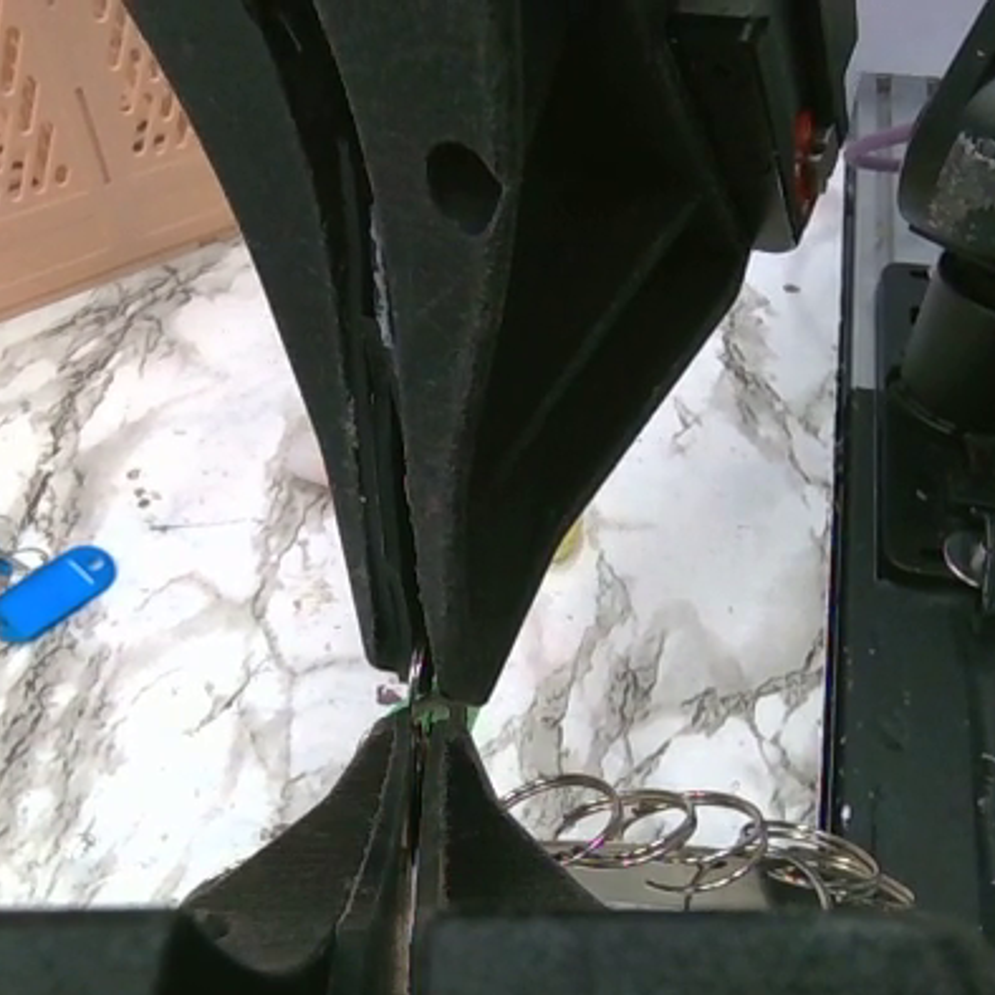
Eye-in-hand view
Prompt: Horizontally speaking, is the small blue key seen at (71, 579) right of the tool tip? Reply YES or NO.
Response: NO

Prompt: what's the forward distance to the small blue key seen at (71, 579) from the fingertips along the gripper's pointing direction
A rough figure will do.
Response: 159 mm

